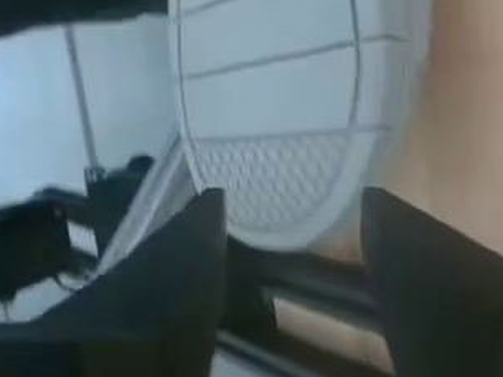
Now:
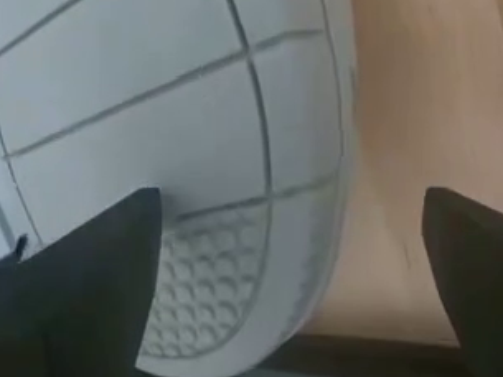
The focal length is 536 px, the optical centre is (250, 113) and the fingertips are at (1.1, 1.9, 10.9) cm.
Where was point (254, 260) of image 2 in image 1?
[339, 167]
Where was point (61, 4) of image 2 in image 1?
out of view
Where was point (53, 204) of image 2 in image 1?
[212, 114]
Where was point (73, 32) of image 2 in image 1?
[249, 9]
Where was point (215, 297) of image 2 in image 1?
[301, 190]
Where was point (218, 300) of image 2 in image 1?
[303, 192]
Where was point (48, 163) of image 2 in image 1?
[216, 87]
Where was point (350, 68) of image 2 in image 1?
[418, 60]
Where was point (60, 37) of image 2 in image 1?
[239, 10]
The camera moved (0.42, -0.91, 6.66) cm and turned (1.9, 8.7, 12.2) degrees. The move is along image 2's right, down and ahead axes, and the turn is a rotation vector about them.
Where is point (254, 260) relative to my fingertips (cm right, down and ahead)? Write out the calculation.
Same point in image 1: (339, 167)
Lens distortion: small
Corrected for the turn = (339, 167) rotated by (-1.9, -8.7, -12.2) degrees = (269, 173)
Parallax in y = 173 - 260 = -87 px
Pixels from centre = 173 - 113 = 60 px
Depth = (focal length * move down - pixels from centre * move ahead) / parallax = (536 * (-0.91) - 60 * 6.66) / (-87) = (-487.76 - 399.6) / (-87) = -887.36 / (-87) = 10.2 cm
Right of the camera = (x - centre x) * depth / focal length = (254 - 250) * 10.2 / 536 = 0.1 cm
Down from the camera = (y - centre y) * depth / focal length = (260 - 113) * 10.2 / 536 = 2.8 cm
From the fingertips = (right, down, depth) - fingertips = (0.1, 2.8, 10.2) - (1.1, 1.9, 10.9) = (-1.0, 0.9, -0.7) cm
Between the fingers? yes
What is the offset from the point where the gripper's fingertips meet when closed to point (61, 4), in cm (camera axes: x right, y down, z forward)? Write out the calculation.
Same point in image 1: out of view, so can't triangulate
Depth: about 11.6 cm
Right of the camera = (x - centre x) * depth / focal length = (61 - 250) * 11.6 / 536 = -4.1 cm
Down from the camera = (y - centre y) * depth / focal length = (4 - 113) * 11.6 / 536 = -2.4 cm
From the fingertips = (right, down, depth) - fingertips = (-4.1, -2.4, 11.6) - (1.1, 1.9, 10.9) = (-5.2, -4.3, 0.7) cm
Between the fingers? no
